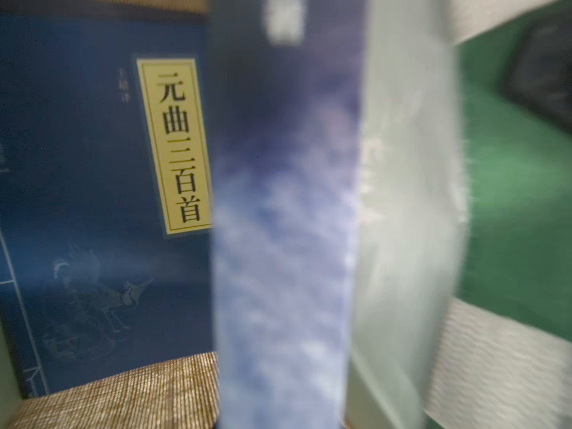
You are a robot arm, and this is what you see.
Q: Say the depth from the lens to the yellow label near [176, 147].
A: approximately 0.138 m
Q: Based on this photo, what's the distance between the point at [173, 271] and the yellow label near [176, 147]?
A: approximately 0.072 m
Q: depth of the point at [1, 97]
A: approximately 0.109 m
